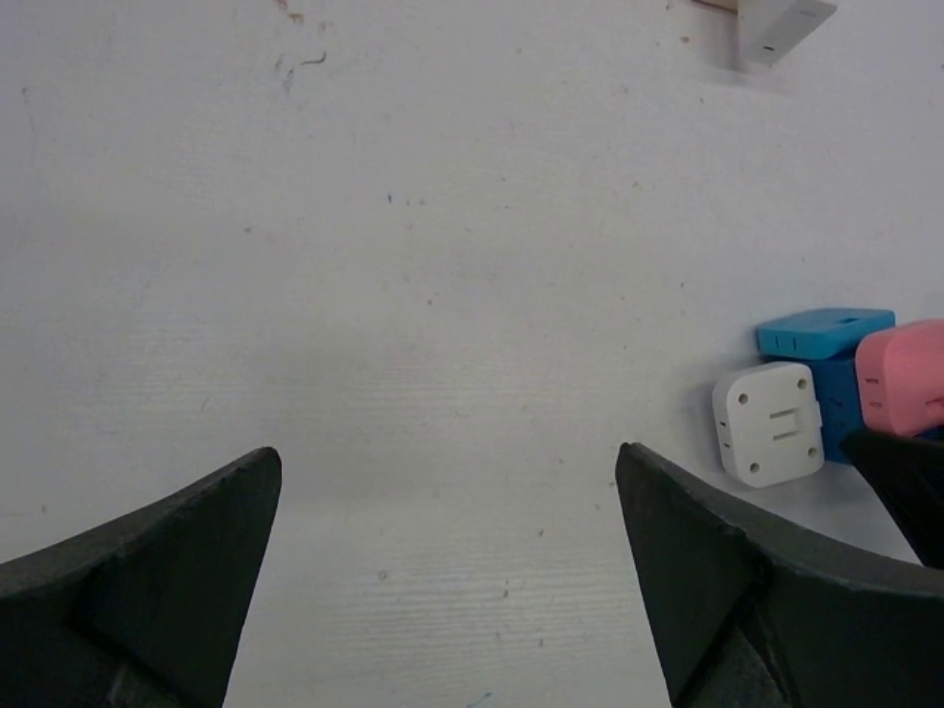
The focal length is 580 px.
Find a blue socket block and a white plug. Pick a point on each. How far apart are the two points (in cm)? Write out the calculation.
Blue socket block: pixel (811, 335), depth ≈ 31.3 cm
White plug: pixel (769, 421), depth ≈ 32.3 cm
Offset in the image plane ≈ 5.2 cm
Depth offset = 32.3 - 31.3 = 1.0 cm
Distance = √(offset in the image plane² + depth offset²) = √(5.2² + 1.0²) = 5.3 cm
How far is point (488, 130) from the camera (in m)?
0.345
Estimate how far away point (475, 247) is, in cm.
32.9
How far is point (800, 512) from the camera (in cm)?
35.4
